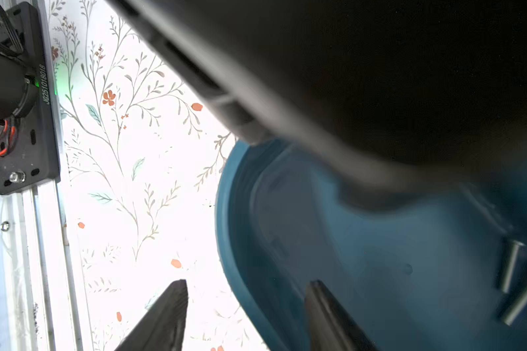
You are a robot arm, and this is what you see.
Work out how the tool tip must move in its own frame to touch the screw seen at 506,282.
16.9 cm right, 4.3 cm down and 3.9 cm forward.

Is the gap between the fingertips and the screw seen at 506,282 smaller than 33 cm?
Yes.

